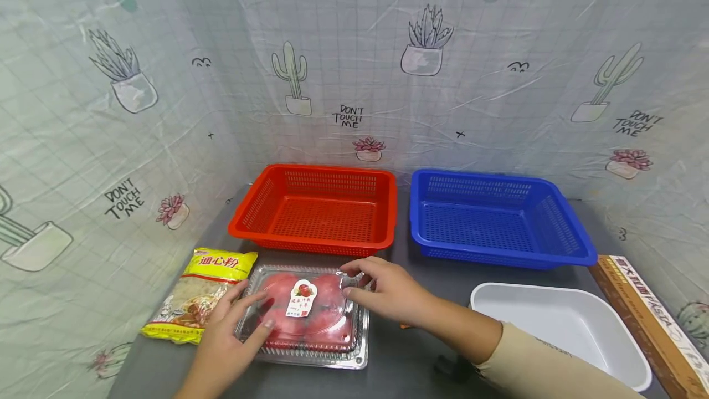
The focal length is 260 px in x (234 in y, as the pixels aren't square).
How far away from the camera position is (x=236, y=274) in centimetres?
54.0

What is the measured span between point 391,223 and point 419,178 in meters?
0.188

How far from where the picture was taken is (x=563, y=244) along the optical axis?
0.551m

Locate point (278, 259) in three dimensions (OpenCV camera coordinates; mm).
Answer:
(-187, 152, 619)

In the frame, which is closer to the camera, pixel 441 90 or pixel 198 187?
pixel 441 90

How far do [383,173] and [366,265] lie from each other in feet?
1.098

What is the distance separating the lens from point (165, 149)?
487 mm

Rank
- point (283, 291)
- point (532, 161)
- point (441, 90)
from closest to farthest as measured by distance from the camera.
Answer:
point (283, 291) → point (441, 90) → point (532, 161)

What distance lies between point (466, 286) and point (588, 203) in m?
0.507

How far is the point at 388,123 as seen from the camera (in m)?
0.614

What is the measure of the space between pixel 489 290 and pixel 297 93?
0.587 meters

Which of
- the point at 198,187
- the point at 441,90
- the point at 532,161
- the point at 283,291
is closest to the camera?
the point at 283,291

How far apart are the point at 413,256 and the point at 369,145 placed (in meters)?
0.322

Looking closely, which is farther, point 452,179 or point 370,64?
point 452,179

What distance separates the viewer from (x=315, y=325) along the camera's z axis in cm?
41.4

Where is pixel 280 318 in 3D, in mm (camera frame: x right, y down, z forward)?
(-127, 213, 429)

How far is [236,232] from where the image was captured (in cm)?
54.8

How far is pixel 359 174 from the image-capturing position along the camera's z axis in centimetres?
69.0

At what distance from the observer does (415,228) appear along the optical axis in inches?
21.21

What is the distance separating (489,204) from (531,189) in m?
0.108

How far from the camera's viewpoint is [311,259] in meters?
0.619

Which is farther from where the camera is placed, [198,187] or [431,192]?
[431,192]

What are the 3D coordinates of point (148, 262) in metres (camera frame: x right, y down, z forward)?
(-0.387, 0.124, 0.481)
